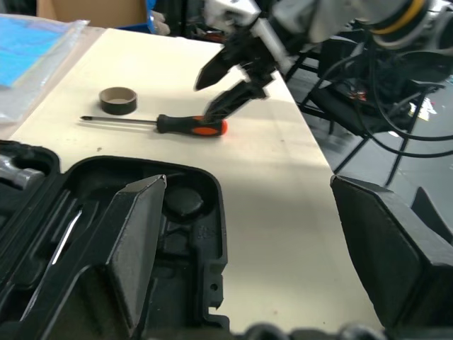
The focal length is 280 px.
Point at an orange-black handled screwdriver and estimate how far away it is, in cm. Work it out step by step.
Position in the image: (192, 125)
Edges: (81, 117), (227, 128)
Span in the image = sqrt((227 - 81)**2 + (128 - 117)**2) = 146 px
Actual span ~ 19.5 cm
Distance = focal length * actual span / span in the image = 280 * 19.5 / 146 = 37.4 cm
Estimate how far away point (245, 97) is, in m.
0.327
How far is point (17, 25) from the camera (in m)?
0.556
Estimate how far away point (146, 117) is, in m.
0.395
